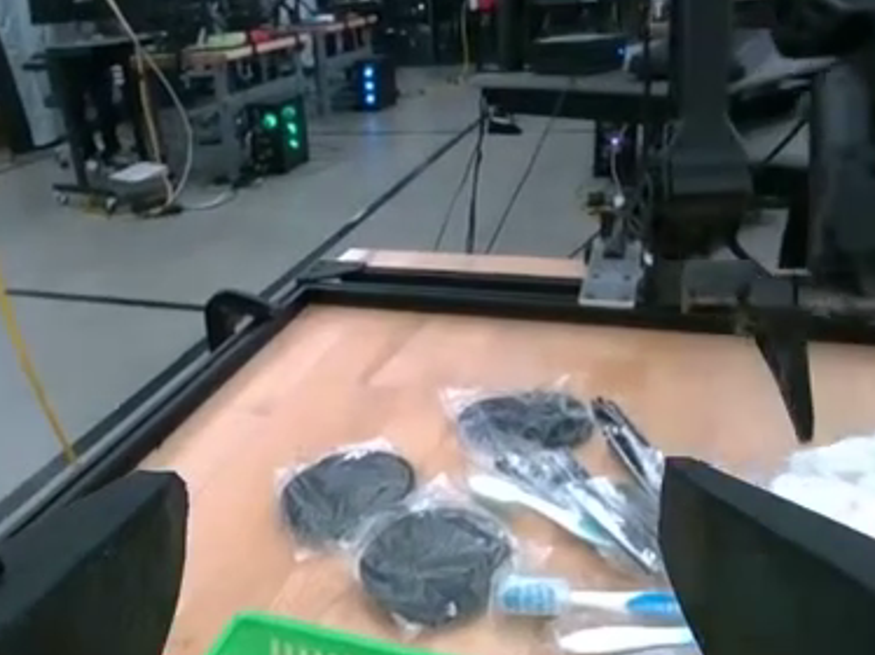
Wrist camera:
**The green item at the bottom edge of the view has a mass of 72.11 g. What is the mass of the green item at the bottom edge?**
The green item has a mass of 72.11 g.

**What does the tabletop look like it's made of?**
It looks like it's made of light-coloured wood.

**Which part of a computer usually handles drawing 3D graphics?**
The graphics card (GPU)

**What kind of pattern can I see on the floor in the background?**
The plain grey floor is crossed by dark straight lines.

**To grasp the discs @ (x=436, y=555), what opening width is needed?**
3.1 inches

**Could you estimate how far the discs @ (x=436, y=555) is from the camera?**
16.7 inches

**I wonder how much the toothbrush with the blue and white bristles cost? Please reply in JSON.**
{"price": null, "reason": "The photo doesn't show what the toothbrush cost, so I can't tell."}

